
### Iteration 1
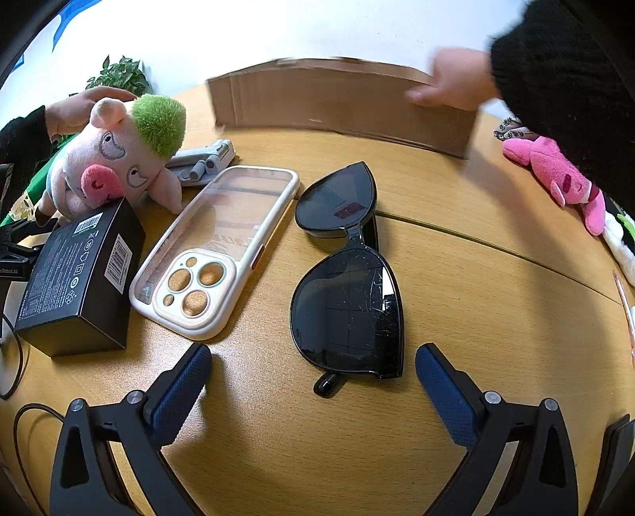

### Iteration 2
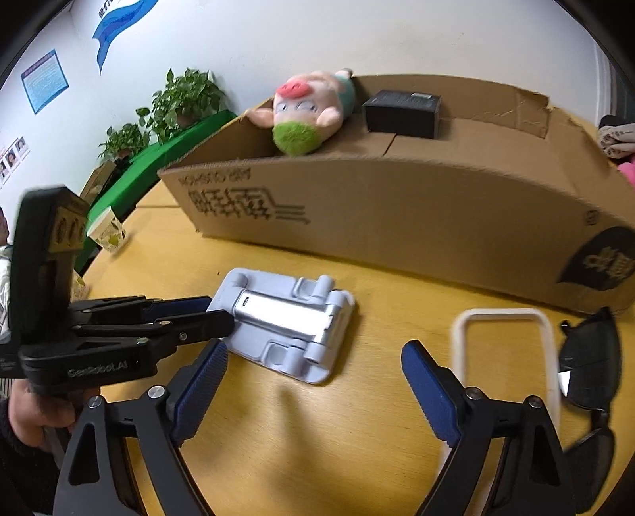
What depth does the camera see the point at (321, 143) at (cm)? 28.8 cm from the camera.
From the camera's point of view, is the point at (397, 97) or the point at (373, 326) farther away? Probably the point at (397, 97).
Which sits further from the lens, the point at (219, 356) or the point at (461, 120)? The point at (461, 120) is further.
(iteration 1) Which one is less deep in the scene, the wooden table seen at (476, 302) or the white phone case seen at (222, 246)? The wooden table is nearer the lens.
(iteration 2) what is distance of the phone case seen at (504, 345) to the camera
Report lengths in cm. The phone case seen at (504, 345) sits about 11.1 cm away.
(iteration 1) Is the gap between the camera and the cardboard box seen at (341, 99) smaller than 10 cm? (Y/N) N.
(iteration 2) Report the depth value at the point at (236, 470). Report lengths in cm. The depth is 10.9 cm.
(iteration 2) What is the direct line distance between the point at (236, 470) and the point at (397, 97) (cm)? Around 44.4 cm.
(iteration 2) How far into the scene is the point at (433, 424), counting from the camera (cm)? 6.8 cm from the camera.
